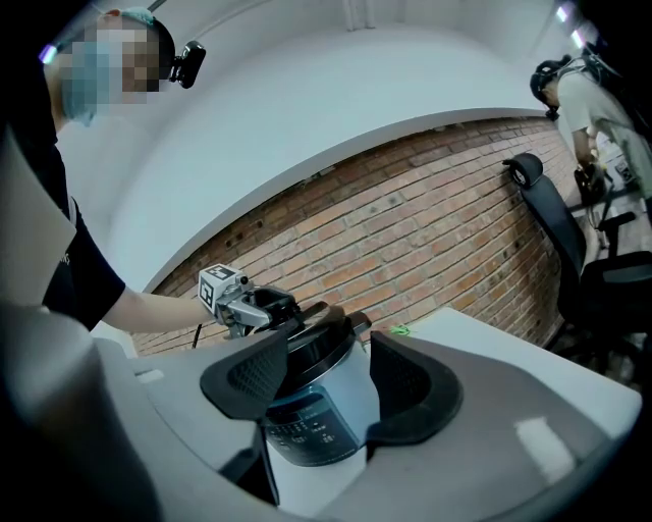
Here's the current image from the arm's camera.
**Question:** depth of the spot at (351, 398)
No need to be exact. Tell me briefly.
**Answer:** I'd estimate 16 centimetres.

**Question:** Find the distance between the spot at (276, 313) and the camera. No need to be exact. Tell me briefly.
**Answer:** Somewhere near 25 centimetres.

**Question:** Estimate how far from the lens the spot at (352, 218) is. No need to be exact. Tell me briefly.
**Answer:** I'd say 57 centimetres.

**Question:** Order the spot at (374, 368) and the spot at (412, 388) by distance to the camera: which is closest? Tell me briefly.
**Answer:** The closer one is the spot at (412, 388).

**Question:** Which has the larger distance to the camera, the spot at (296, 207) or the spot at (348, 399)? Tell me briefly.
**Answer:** The spot at (296, 207) sits farther back.

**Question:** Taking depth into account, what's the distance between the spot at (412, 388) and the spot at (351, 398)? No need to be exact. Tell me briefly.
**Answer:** ~16 centimetres

